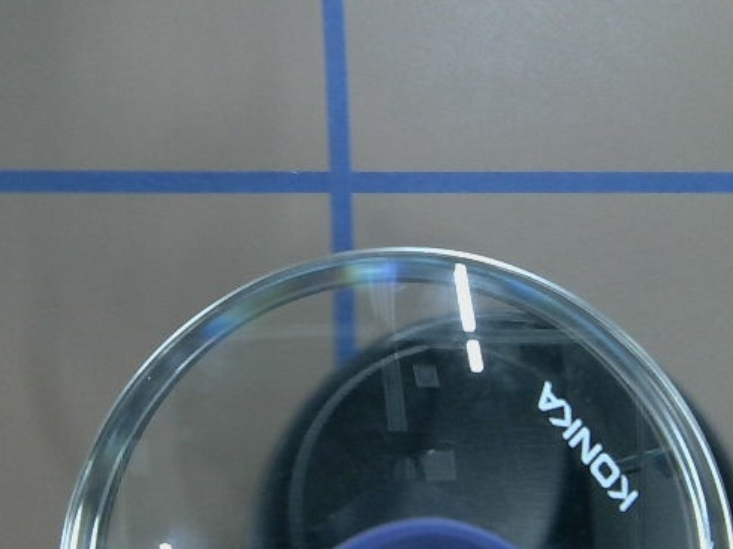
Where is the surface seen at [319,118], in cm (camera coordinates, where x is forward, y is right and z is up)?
(32.4, -2.2, 7.2)

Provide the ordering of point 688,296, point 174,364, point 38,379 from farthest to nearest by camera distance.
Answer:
point 688,296 → point 38,379 → point 174,364

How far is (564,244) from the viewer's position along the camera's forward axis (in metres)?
0.33

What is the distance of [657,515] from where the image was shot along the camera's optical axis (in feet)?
0.67

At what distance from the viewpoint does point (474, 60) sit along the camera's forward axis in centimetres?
33.1

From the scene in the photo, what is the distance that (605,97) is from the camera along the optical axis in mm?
333

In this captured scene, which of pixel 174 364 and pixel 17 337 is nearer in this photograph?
pixel 174 364

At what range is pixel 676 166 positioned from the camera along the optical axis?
0.33 metres

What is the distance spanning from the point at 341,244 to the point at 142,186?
9.4 cm

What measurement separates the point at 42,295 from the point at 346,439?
165mm

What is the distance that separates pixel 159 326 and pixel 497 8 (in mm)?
218

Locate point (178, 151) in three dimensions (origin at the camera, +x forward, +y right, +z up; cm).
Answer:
(31.9, -8.6, 5.6)

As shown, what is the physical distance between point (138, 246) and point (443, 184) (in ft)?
0.47

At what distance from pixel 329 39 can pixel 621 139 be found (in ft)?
0.48

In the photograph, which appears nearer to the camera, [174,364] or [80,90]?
[174,364]

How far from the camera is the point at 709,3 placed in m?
0.34

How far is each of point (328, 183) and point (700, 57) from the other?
19.0cm

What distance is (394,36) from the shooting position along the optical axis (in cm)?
32.9

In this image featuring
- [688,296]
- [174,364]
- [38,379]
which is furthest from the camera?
[688,296]

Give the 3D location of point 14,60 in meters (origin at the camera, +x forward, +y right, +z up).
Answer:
(0.317, -0.161, 0.098)

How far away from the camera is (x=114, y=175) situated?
31.6 cm

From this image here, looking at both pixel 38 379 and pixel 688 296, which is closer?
pixel 38 379

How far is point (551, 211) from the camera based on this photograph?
0.33 meters
